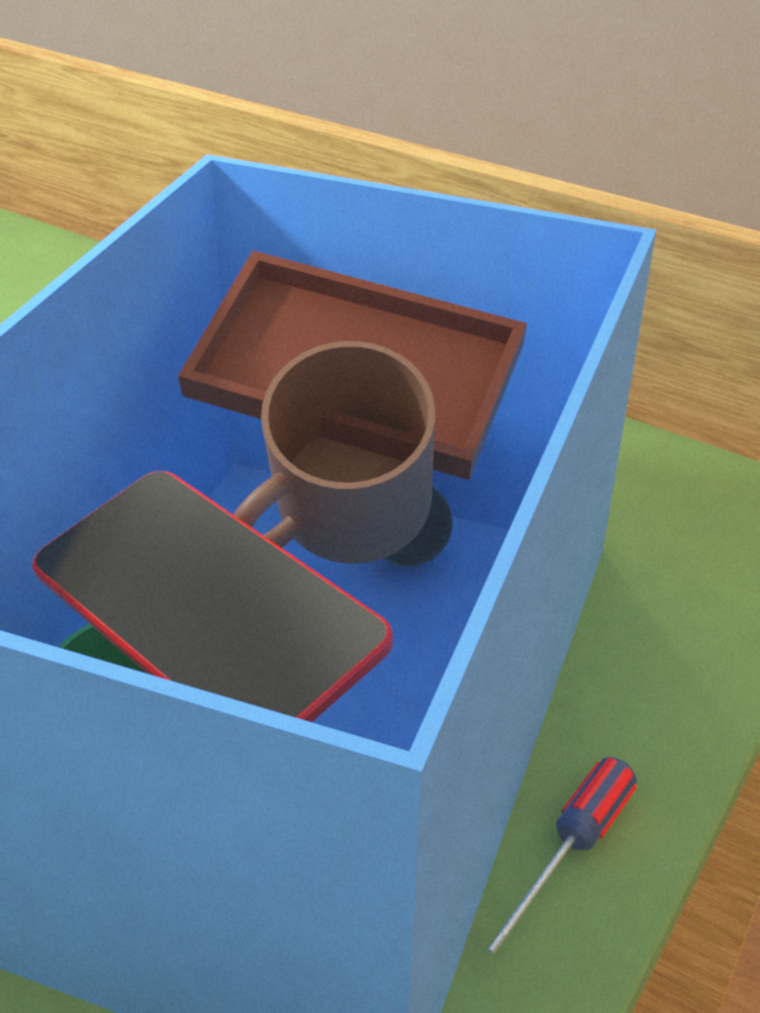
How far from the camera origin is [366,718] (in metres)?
0.658

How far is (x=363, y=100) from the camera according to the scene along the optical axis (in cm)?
267.4

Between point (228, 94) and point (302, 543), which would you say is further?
point (228, 94)

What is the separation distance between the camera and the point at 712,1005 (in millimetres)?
1295

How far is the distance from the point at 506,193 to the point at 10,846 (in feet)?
1.997

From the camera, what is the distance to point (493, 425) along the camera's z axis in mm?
740

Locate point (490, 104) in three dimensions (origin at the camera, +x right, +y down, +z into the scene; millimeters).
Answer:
(244, -890, 2706)

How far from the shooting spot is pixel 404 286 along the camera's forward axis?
2.310 ft

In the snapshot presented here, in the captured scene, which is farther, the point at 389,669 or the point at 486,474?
the point at 486,474

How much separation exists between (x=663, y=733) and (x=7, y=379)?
382 millimetres

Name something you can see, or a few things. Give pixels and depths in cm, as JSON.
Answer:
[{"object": "mug", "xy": [344, 507], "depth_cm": 54.1}, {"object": "screwdriver", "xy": [583, 821], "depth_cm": 58.5}]

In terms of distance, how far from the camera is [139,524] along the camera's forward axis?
534 mm

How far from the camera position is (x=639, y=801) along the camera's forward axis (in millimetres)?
621

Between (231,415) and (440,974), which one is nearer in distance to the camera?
(440,974)

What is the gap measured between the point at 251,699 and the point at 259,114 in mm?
660

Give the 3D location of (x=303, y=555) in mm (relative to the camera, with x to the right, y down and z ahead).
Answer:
(-48, 31, 762)

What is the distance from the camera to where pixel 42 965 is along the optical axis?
528 mm

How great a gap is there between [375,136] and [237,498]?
13.14 inches
